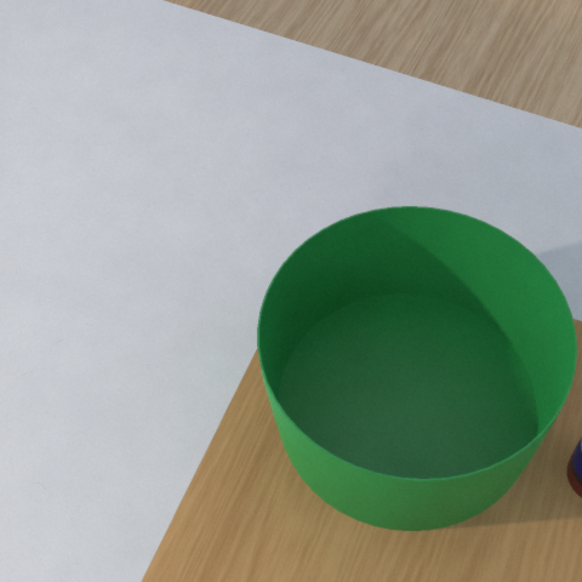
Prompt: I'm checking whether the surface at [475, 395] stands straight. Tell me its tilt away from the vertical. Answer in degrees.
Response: 90

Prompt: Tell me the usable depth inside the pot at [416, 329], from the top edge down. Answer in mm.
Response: 101

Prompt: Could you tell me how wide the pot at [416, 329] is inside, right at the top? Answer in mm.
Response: 202

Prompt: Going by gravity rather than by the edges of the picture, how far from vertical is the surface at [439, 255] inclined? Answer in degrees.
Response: 3

